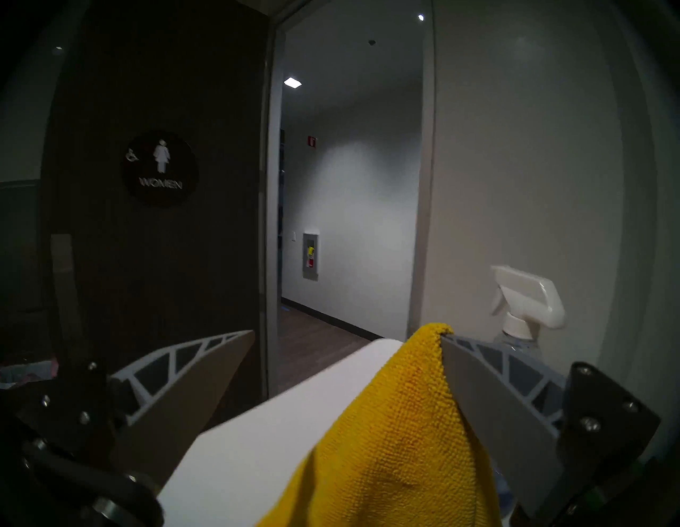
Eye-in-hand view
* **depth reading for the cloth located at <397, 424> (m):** 0.10
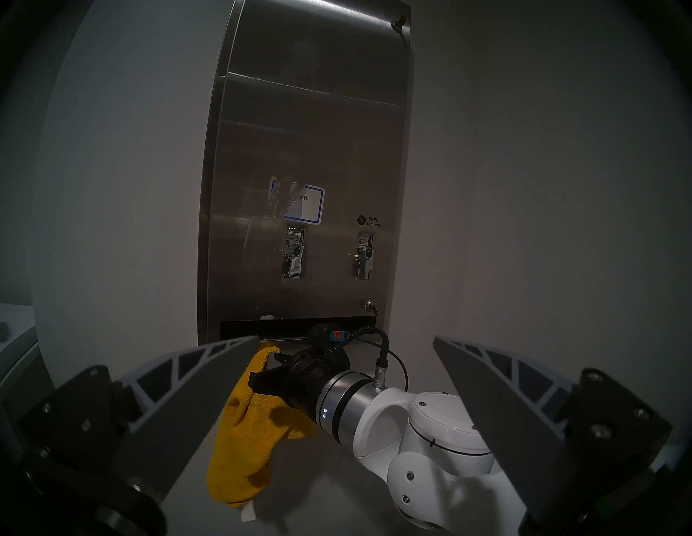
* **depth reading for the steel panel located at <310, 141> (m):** 0.38
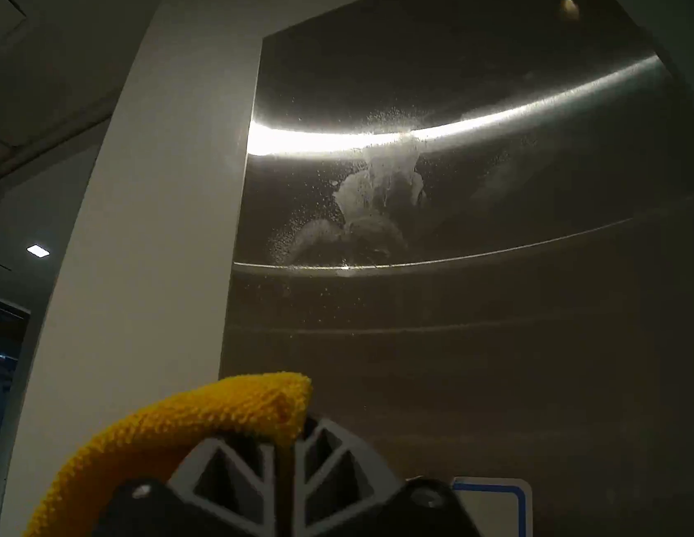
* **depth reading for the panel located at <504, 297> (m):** 0.21
